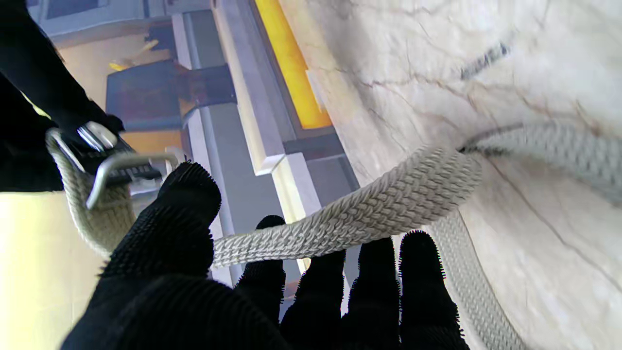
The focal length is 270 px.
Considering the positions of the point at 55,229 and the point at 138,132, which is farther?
the point at 138,132

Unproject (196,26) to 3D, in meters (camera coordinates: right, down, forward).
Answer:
(-0.261, -0.384, 0.641)

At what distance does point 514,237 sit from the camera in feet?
0.603

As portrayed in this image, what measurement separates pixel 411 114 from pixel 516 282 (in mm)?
165

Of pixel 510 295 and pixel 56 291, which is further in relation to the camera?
pixel 56 291

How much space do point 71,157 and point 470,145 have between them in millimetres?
264

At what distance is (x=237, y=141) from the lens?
514 mm

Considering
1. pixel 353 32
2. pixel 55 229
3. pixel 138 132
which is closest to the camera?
pixel 353 32

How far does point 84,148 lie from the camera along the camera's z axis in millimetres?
152

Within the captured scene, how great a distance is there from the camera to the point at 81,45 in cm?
59.4

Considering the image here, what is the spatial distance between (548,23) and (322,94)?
46.0 cm

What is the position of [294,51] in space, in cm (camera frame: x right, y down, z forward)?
(-2.2, -31.5, 63.2)

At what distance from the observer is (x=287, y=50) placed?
0.631 m

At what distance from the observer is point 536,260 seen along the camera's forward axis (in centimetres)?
17.1

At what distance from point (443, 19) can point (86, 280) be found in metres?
0.530

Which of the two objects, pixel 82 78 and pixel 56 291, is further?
pixel 82 78

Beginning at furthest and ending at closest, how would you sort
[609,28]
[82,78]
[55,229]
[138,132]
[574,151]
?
[82,78] → [138,132] → [55,229] → [574,151] → [609,28]

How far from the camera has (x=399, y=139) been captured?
0.992 ft

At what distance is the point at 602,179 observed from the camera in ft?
0.398

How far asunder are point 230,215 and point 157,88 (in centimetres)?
32.6

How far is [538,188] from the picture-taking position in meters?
0.156

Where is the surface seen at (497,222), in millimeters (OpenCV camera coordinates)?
(143, 28, 194)

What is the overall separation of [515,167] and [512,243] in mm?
58
